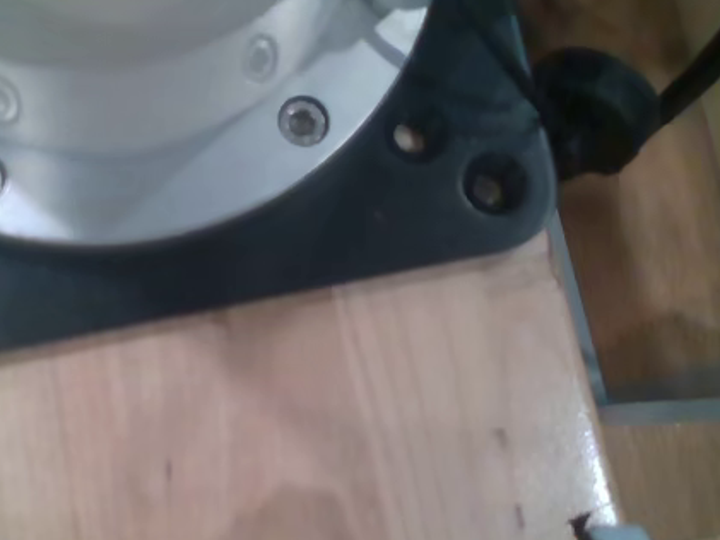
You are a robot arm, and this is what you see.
how far away is the wooden table at pixel (259,434) from the camera in this shot
Report lengths in inches.
Answer: approx. 7 inches
please estimate depth for pixel (159,241)
Report lengths in inches.
Answer: approx. 6 inches
Which is further into the scene, pixel (74,264) or pixel (584,472)?
Answer: pixel (584,472)
In this photo, does pixel (81,522) lie less than 3 inches from the point the shot was taken from?
Answer: no
Assess if pixel (491,262) is at a larger distance from the camera than pixel (686,204).
Answer: no
distance from camera to pixel (479,106), in inches?
Answer: approx. 7 inches
Please estimate how far pixel (491,262) lies from the wooden table at pixel (259,434). Report lengths in inches.
Answer: approx. 2 inches
Estimate how far pixel (81,522) lies from pixel (159,241) in the physical scene. Report lengths in inches.
Answer: approx. 2 inches
